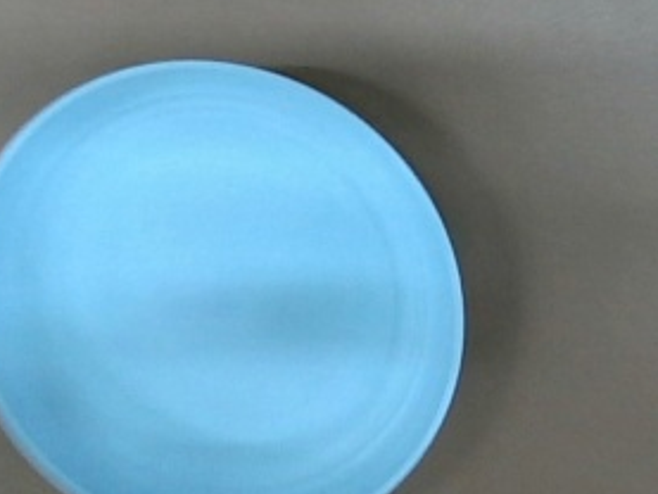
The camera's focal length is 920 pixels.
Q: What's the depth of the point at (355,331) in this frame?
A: around 14.6 inches
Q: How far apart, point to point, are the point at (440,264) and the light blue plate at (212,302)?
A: around 3.8 inches
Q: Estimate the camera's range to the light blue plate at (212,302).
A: around 15.0 inches
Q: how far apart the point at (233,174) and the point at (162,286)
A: around 2.3 inches
